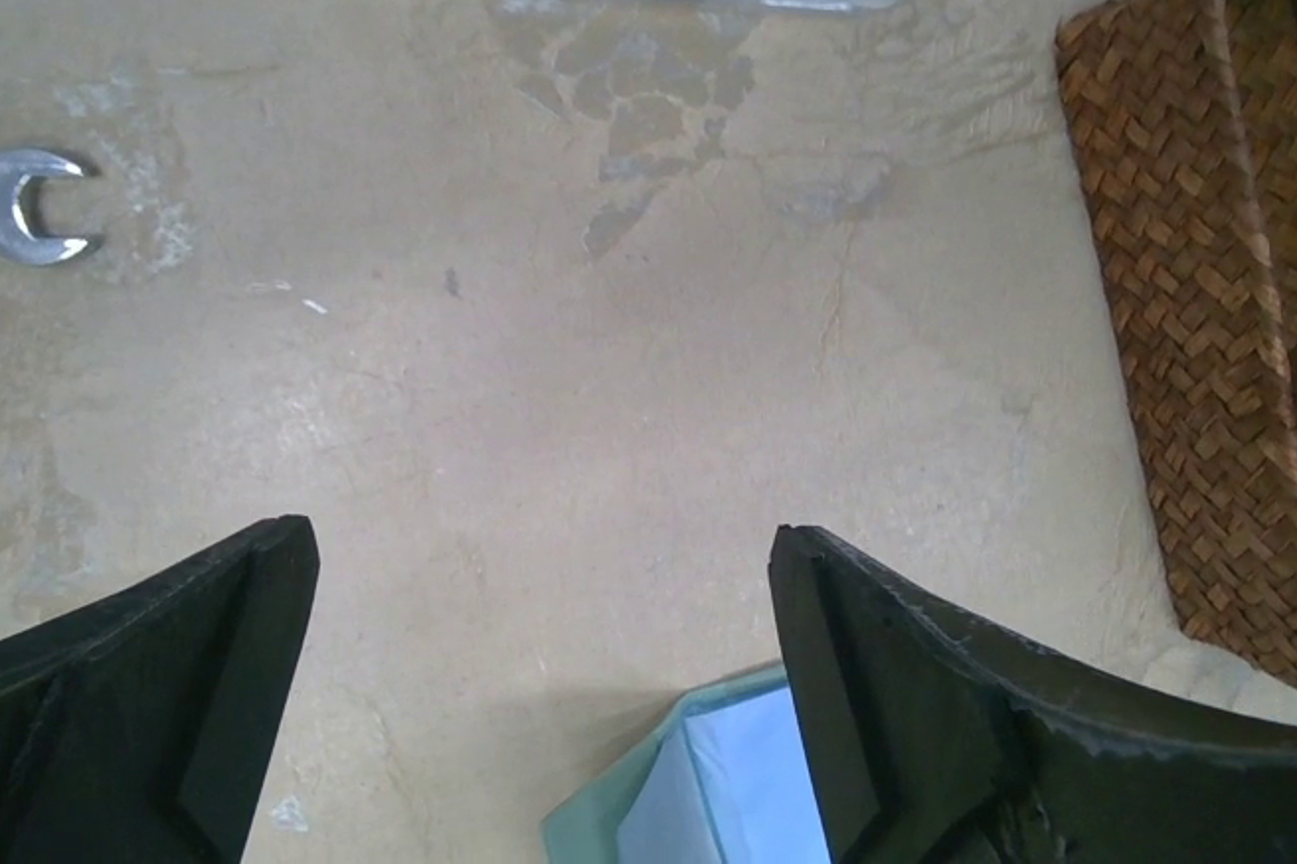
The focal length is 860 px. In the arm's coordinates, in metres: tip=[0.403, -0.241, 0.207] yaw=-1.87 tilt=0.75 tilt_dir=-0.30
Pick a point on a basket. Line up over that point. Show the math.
Basket: pixel (1292, 242)
Spot straight below the gripper: (559, 411)
Error right in the picture ≈ 0.286 m
Error up in the picture ≈ 0.069 m
Picture right, in the arm's axes = (cos(yaw), sin(yaw)) = (cos(-1.87), sin(-1.87)) = (-0.295, -0.956)
Picture up, in the arm's axes = (-sin(yaw), cos(yaw)) = (0.956, -0.295)
Move = error right * picture right + error up * picture up = 0.286 * (-0.295, -0.956) + 0.069 * (0.956, -0.295) = (-0.018, -0.294) m
New position = tip + move = (0.403, -0.241) + (-0.018, -0.294) = (0.385, -0.535) m
Distance to move = sqrt((-0.018)^2 + (-0.294)^2) = 0.295 m
Lined up to begin with (within 0.02 m)? 0.295 >= 0.02, so no
